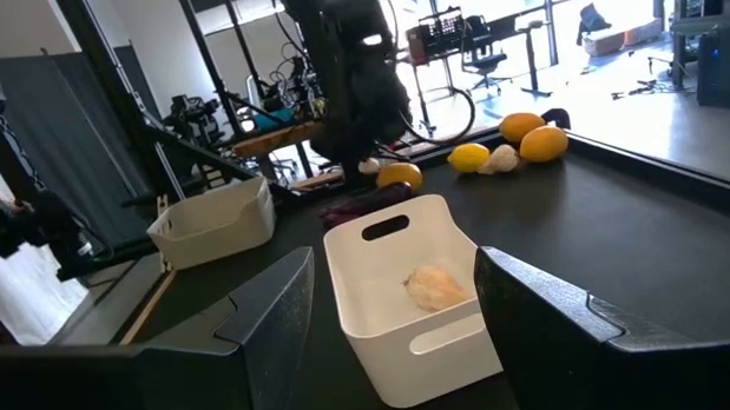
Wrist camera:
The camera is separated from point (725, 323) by 285 mm.
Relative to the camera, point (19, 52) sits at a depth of 2718 mm.
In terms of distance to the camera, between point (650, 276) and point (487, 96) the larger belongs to point (487, 96).
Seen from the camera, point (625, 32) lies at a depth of 3561 mm.
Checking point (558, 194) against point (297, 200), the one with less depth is point (558, 194).
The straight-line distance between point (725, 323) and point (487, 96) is 3628 mm.
